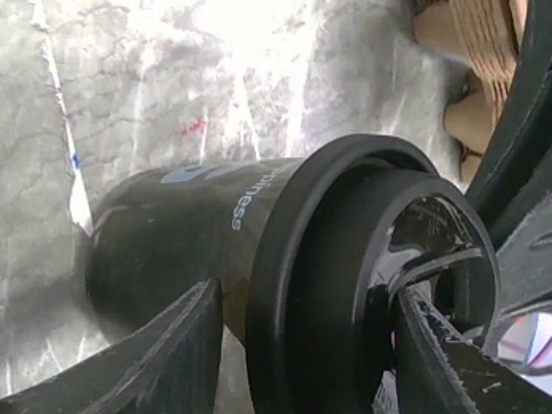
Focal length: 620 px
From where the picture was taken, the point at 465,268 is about 6.5 in away.
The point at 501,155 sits 7.6 in from the camera.
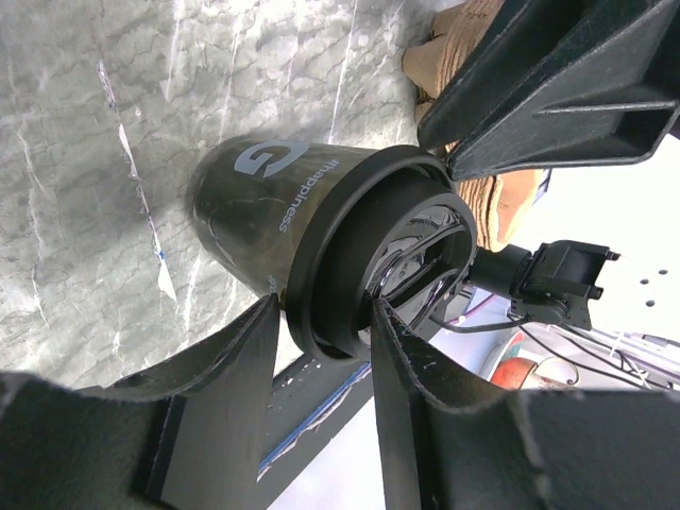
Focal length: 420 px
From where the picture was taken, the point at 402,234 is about 5.5 in away.
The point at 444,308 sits 20.4 in from the camera.
